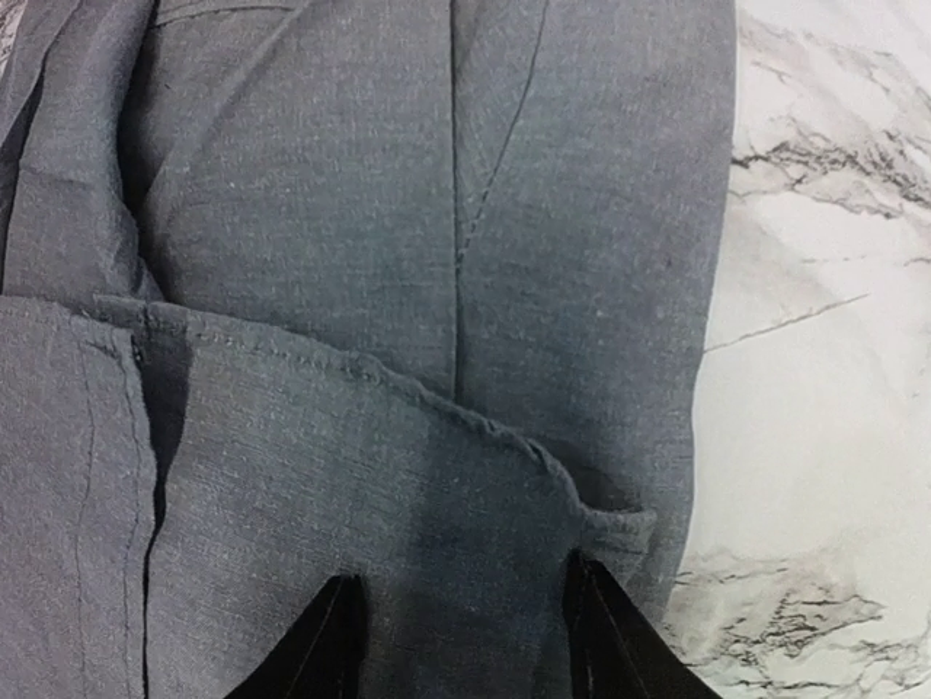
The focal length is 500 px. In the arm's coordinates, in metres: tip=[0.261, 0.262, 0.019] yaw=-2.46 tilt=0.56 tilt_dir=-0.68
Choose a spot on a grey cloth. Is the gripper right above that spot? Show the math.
Grey cloth: pixel (380, 233)
Spot straight below the gripper: (459, 600)
Error right in the image ≈ -0.015 m
Error up in the image ≈ 0.075 m
Image right, in the arm's axes = (cos(yaw), sin(yaw)) = (cos(-2.46), sin(-2.46)) = (-0.777, -0.630)
Image up, in the arm's axes = (-sin(yaw), cos(yaw)) = (0.630, -0.777)
Move = error right × image right + error up × image up = -0.015 × (-0.777, -0.630) + 0.075 × (0.630, -0.777) = (0.059, -0.049) m
New position = tip + move = (0.261, 0.262) + (0.059, -0.049) = (0.320, 0.213) m
Length of the move = √(0.059² + (-0.049)²) = 0.077 m
Lined up (within 0.02 m)? 0.077 ≥ 0.02, so no
